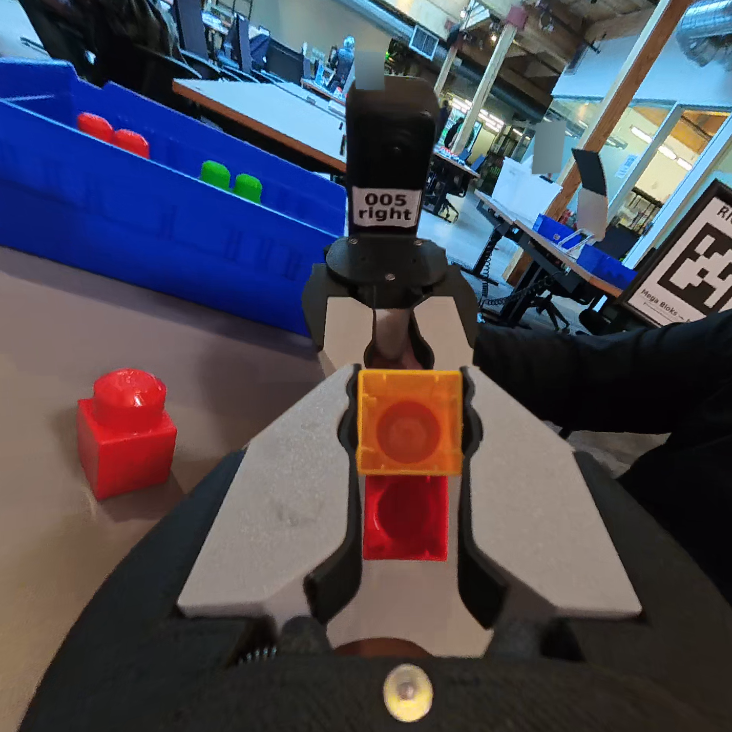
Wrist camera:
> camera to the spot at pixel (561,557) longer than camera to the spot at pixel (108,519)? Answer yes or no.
no
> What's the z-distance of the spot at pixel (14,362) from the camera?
roughly 261 mm
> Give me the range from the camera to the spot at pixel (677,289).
roughly 882 mm
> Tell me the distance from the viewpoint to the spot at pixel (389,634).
roughly 192 mm
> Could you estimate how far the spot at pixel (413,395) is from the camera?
roughly 122 mm
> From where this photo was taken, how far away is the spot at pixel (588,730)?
roughly 40 mm
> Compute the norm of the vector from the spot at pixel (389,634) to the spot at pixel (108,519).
roughly 144 mm
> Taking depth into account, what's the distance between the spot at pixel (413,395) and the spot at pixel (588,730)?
roughly 88 mm
